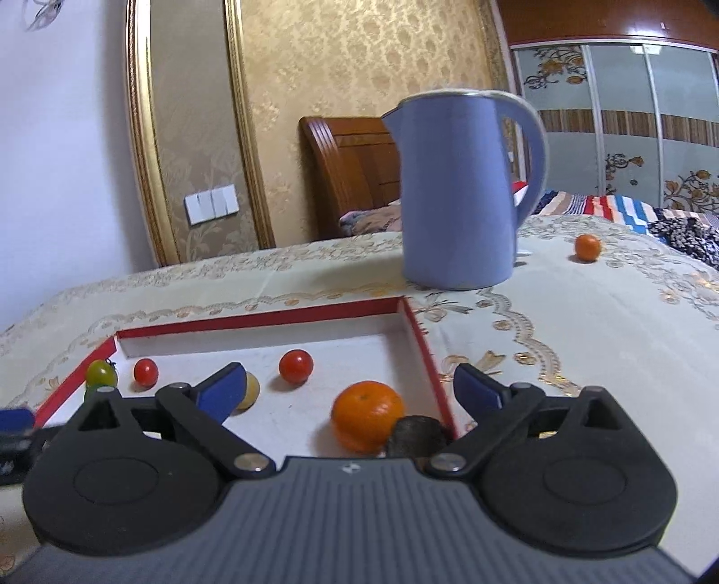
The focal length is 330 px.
**Question:** I need to know: is pixel (531, 38) over 5000 millimetres from the camera? (Y/N)
**Answer:** N.

**Question:** Is pixel (613, 231) in excess of 210 millimetres from the lens? (Y/N)
**Answer:** Y.

**Question:** Between pixel (405, 393) and pixel (601, 381), what's the distance?
**Answer:** ~150 millimetres.

**Question:** If you measured straight from pixel (475, 214) to pixel (531, 38) with a ruler, what would you get?
**Answer:** ~3571 millimetres.

**Question:** In three-dimensional space, how far apart are pixel (402, 94) and pixel (600, 166)?
**Answer:** ~2340 millimetres.

**Question:** Compute the depth of pixel (601, 381) in camera coordinates.
**Answer:** ~187 millimetres.

**Question:** What depth would a depth sensor at the camera report for pixel (405, 393)?
**Answer:** ~222 millimetres.

